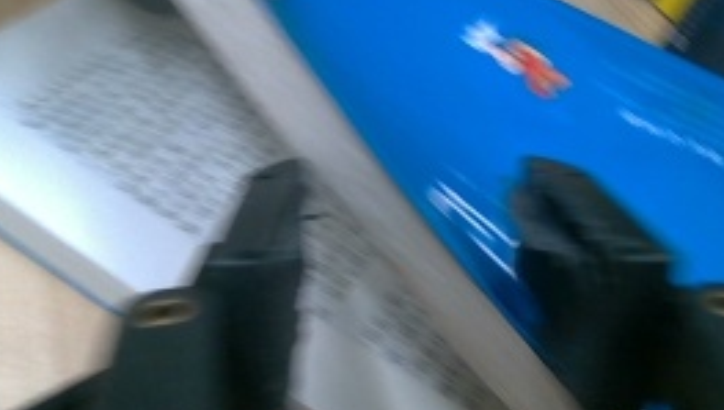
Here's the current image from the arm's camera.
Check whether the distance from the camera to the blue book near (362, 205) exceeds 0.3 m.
Nope
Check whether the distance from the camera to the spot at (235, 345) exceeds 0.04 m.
Yep
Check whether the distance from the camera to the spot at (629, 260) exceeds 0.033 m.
Yep
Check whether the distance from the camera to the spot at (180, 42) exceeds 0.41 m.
Nope
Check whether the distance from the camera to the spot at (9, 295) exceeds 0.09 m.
Yep
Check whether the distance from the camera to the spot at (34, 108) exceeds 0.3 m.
Nope
